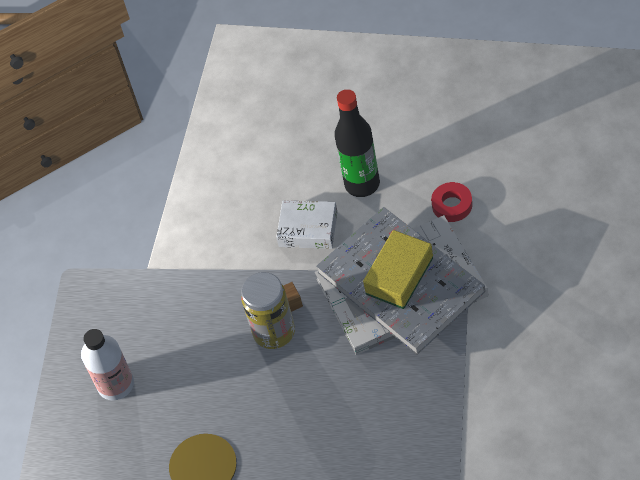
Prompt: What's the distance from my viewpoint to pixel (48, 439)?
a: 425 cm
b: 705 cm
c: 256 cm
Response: c

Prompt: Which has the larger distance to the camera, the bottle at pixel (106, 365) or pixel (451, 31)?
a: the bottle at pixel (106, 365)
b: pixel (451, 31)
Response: b

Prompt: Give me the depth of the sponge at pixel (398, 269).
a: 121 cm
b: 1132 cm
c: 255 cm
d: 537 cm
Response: c

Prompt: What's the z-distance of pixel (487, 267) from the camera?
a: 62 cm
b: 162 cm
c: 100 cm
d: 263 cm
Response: d

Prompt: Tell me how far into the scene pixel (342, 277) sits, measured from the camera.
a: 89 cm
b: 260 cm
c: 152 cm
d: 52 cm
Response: b

